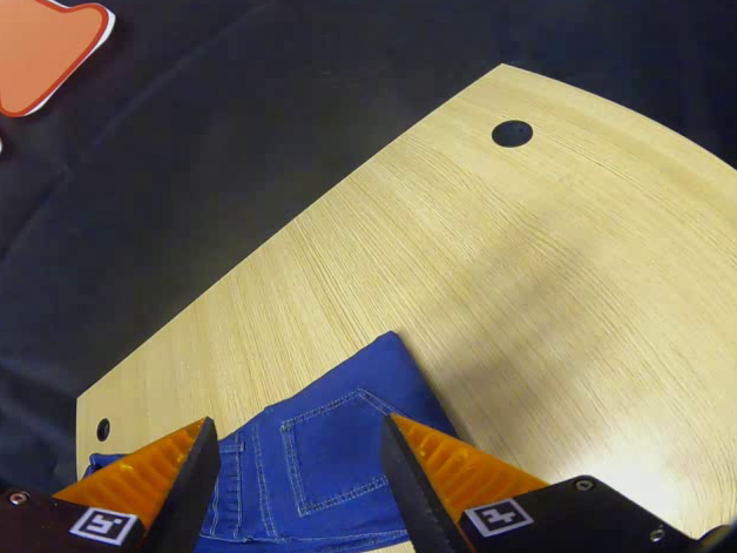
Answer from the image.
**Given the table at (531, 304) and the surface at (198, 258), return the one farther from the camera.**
the surface at (198, 258)

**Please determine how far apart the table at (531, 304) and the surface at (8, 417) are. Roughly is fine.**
around 1038 mm

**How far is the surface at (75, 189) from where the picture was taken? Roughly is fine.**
around 313 mm

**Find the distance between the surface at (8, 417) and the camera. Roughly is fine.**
around 510 mm

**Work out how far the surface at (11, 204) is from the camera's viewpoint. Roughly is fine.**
around 270 mm

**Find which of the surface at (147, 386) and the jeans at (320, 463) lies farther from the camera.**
the surface at (147, 386)

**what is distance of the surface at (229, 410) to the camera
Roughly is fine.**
around 423 mm

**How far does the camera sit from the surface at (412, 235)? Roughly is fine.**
around 434 mm

